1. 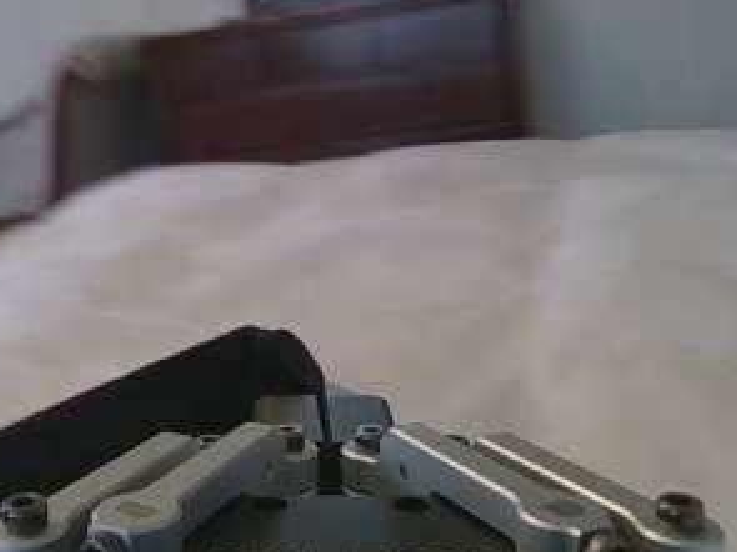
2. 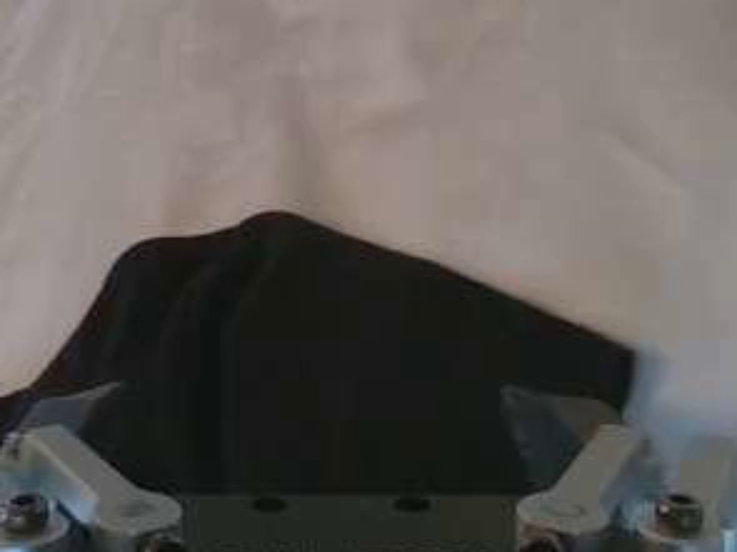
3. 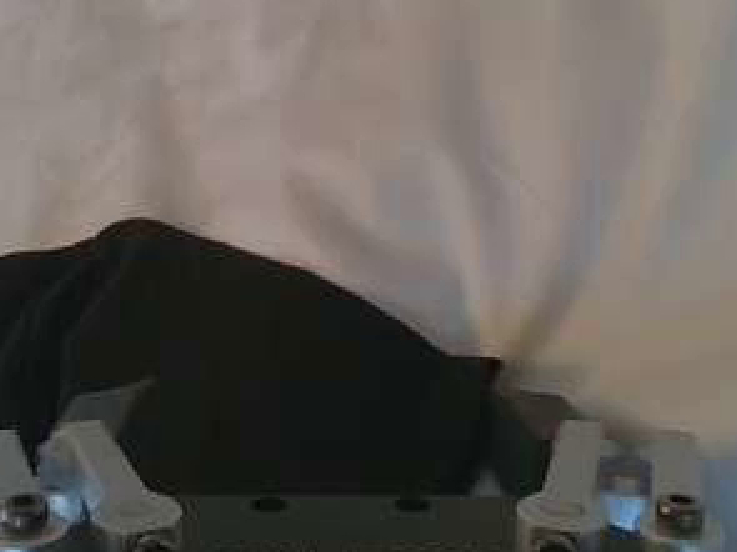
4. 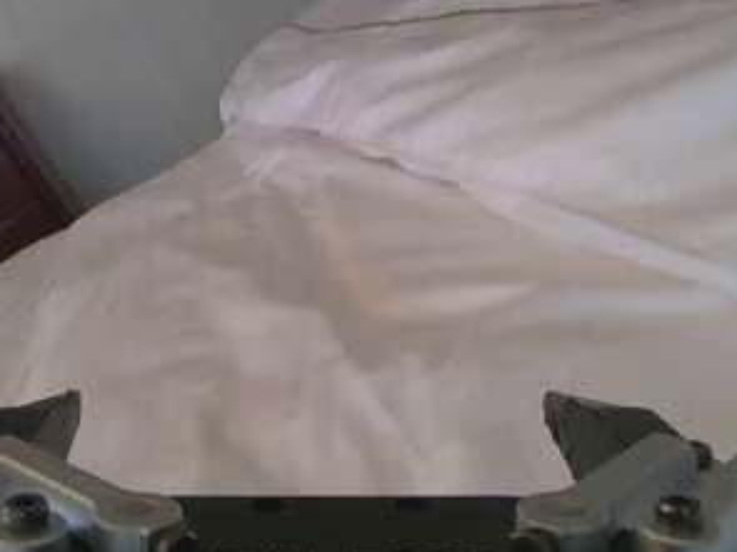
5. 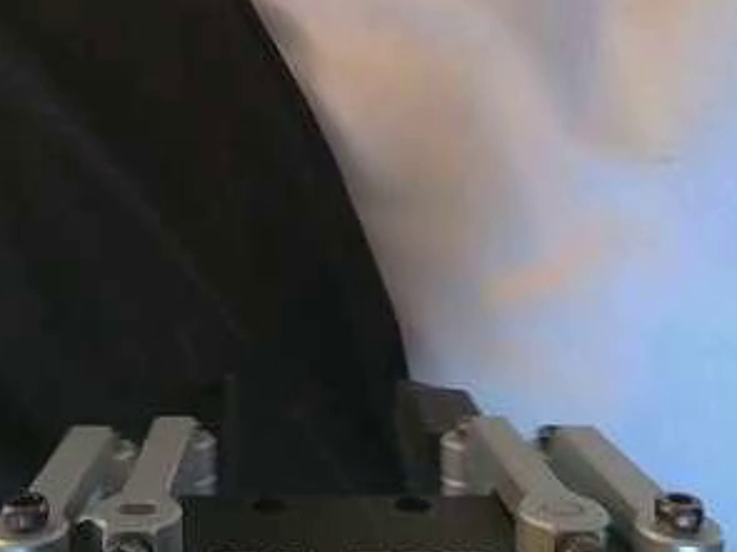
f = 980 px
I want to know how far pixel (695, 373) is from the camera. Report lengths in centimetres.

22 centimeters

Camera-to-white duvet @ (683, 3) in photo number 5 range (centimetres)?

23 centimeters

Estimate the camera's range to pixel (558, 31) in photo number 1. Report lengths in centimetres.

316 centimeters

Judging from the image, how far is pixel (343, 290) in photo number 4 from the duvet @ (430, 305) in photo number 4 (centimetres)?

10 centimeters

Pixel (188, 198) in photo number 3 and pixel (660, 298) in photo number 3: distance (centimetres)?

19 centimeters

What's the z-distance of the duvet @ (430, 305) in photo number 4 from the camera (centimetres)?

60 centimeters

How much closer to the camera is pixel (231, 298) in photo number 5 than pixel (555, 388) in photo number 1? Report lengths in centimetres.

24 centimeters

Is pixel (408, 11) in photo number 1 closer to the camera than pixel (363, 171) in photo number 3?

no

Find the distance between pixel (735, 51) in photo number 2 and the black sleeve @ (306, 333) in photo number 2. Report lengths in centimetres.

15 centimeters

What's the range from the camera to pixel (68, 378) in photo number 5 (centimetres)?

25 centimeters

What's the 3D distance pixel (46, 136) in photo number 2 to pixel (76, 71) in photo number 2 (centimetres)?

7 centimeters

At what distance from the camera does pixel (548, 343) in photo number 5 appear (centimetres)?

24 centimeters

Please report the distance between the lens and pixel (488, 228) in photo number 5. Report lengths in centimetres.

24 centimeters

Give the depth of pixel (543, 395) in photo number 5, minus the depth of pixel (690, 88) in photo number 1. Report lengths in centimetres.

-289 centimeters

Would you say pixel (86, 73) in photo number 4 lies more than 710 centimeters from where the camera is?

no

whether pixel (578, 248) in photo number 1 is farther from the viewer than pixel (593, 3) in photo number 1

no

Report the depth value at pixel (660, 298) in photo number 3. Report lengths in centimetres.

18 centimeters

